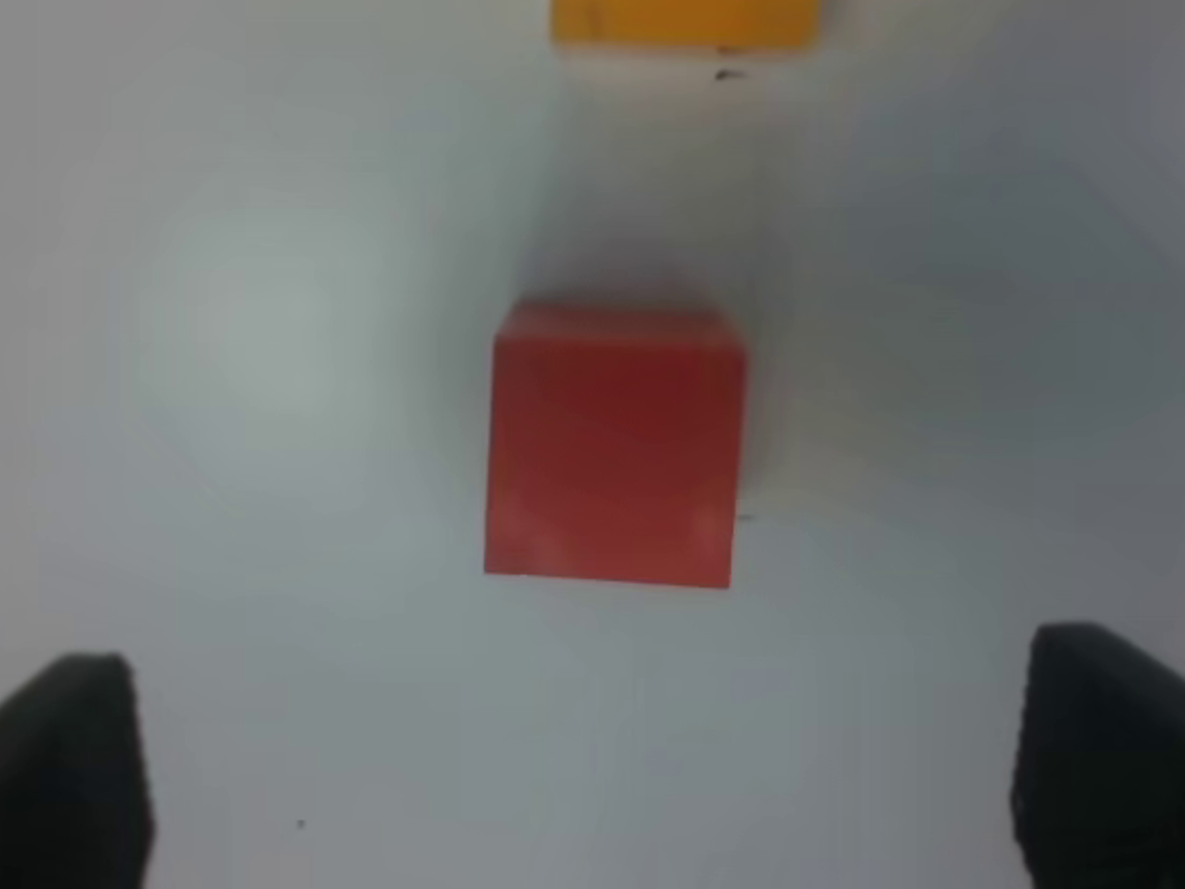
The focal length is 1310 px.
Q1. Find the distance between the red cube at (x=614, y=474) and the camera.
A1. Approximately 7.8 in

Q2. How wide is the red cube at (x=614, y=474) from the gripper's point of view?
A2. Approximately 1.5 in

